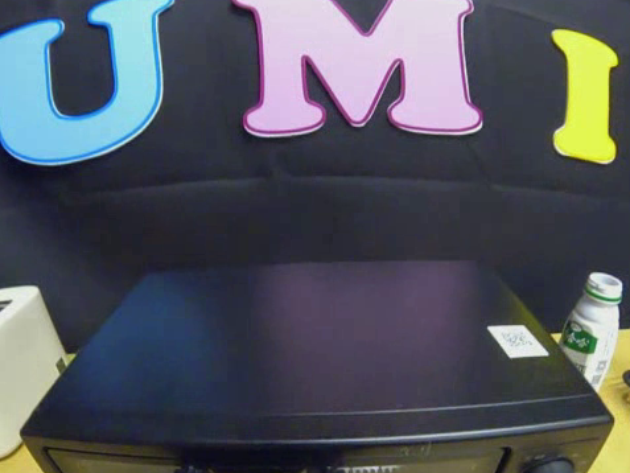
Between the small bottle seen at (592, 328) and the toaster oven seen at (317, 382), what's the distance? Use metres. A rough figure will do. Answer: 0.31 metres
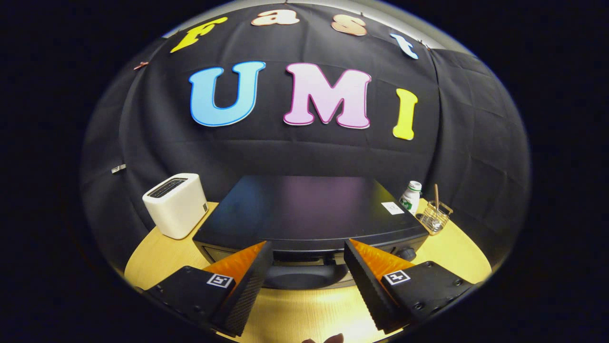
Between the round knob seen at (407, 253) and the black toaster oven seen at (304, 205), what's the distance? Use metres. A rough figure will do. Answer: 0.18 metres
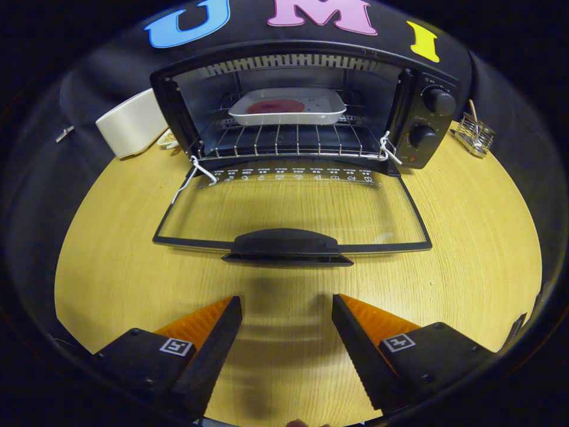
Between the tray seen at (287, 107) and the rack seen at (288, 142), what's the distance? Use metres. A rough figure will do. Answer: 0.06 metres
